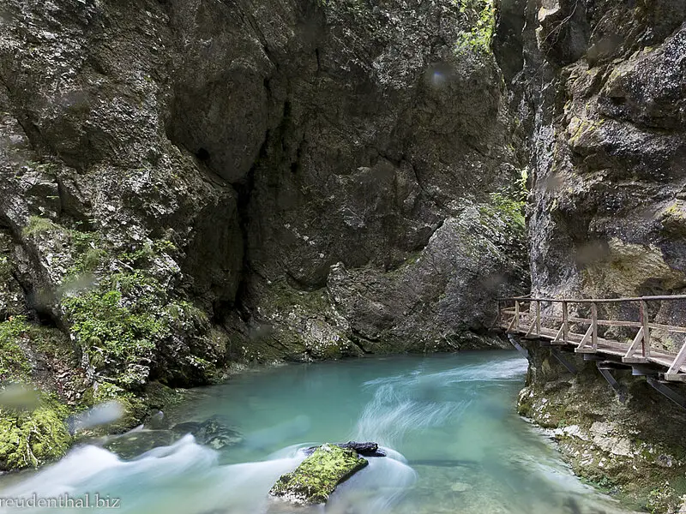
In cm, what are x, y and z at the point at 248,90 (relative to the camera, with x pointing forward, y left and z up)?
(1618, 342, 605)

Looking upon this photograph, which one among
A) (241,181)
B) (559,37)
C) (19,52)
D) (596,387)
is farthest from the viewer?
(241,181)

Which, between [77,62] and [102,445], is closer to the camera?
[102,445]

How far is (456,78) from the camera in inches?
745

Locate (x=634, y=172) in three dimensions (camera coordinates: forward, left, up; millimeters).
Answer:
(7122, -4802, 1393)

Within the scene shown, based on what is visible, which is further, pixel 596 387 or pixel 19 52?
pixel 19 52

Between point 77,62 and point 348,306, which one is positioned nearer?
point 77,62

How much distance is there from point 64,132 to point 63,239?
3.14 meters

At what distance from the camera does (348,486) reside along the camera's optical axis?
605cm

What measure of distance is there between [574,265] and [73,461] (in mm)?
9500

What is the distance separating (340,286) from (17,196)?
11492 millimetres

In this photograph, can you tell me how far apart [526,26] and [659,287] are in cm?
736

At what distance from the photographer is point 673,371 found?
14.1 ft

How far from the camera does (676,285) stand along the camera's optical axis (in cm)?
644

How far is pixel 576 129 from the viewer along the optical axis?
26.2 feet

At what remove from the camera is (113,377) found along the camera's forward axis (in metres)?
9.43

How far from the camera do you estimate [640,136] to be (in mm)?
6954

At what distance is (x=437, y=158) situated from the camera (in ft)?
66.1

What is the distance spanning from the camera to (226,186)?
56.2ft

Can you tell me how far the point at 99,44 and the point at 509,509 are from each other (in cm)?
1498

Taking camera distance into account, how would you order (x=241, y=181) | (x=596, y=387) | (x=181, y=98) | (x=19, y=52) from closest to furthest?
1. (x=596, y=387)
2. (x=19, y=52)
3. (x=181, y=98)
4. (x=241, y=181)

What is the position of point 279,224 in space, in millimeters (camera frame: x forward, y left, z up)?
(19345, 2763, 1399)

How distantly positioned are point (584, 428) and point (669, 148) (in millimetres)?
4611
